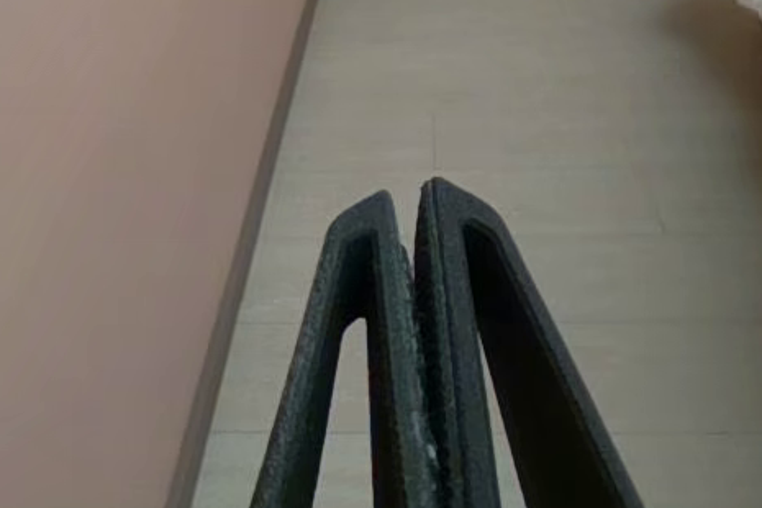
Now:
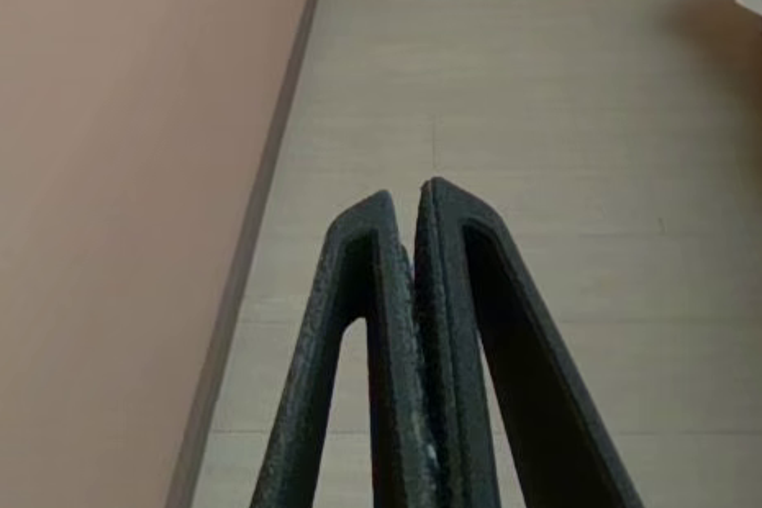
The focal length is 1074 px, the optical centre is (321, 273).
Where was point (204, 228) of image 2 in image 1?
[204, 230]
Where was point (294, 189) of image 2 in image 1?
[293, 190]
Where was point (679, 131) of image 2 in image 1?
[679, 132]
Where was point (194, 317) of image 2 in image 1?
[194, 318]
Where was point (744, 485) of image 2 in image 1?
[744, 485]
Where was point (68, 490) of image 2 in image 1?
[67, 490]
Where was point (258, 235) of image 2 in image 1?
[258, 236]
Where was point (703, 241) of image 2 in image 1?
[704, 241]
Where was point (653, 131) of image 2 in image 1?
[653, 132]
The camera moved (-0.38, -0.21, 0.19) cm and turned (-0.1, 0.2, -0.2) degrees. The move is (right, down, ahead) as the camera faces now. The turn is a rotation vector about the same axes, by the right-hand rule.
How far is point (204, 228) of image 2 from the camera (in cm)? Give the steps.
In image 1: (204, 230)
Lens distortion: small
With the camera's turn undone = (204, 230) rotated by (0.1, -0.2, 0.2) degrees = (200, 228)
Shift in x = 200 − 204 = -4 px, too small to triangulate
Depth by eye ≈ 122.9 cm
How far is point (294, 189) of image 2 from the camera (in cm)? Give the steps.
In image 1: (293, 190)
Lens distortion: small
With the camera's turn undone = (293, 190) rotated by (0.1, -0.2, 0.2) degrees = (290, 188)
Shift in x = 290 − 294 = -4 px, too small to triangulate
Depth by eye ≈ 163.3 cm
